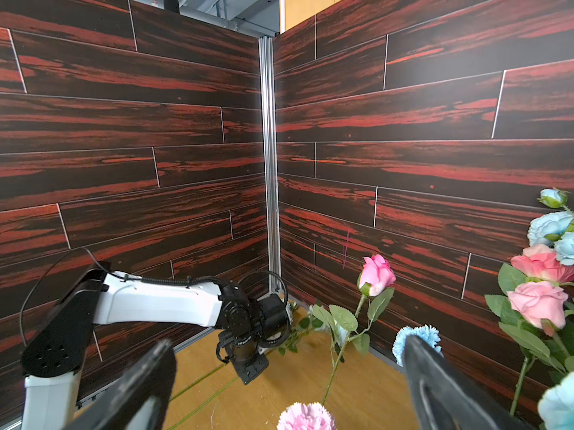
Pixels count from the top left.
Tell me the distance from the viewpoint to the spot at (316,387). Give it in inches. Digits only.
26.0
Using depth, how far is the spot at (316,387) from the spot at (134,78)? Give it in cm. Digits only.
92.1
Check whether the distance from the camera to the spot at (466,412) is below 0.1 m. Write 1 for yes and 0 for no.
1
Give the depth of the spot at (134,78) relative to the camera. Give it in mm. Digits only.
634
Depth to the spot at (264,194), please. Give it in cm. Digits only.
101.0
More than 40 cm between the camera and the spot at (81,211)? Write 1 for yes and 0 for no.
1
